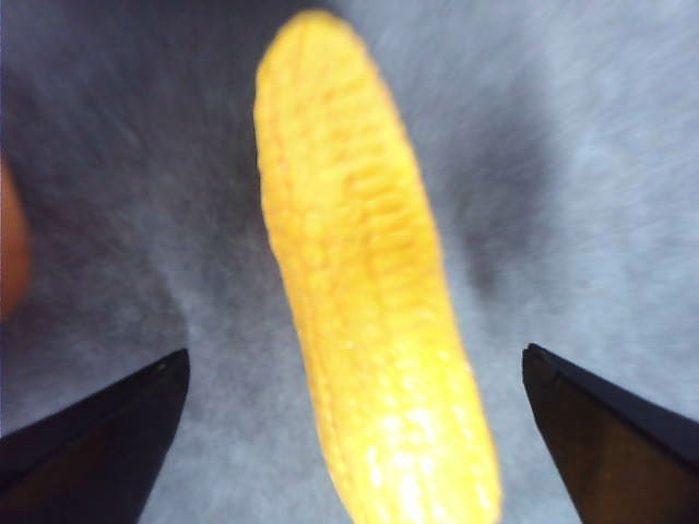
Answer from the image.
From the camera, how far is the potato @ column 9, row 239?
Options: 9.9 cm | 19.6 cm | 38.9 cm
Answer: 9.9 cm
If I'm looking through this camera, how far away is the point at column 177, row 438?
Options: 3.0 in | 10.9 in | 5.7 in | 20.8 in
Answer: 5.7 in
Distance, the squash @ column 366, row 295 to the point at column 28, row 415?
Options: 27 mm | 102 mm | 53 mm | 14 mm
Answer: 102 mm
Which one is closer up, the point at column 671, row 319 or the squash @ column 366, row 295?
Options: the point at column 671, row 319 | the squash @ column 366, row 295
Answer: the squash @ column 366, row 295
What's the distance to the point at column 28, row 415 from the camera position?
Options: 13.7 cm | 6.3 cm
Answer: 13.7 cm
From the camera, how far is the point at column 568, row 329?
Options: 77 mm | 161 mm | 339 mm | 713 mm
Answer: 161 mm
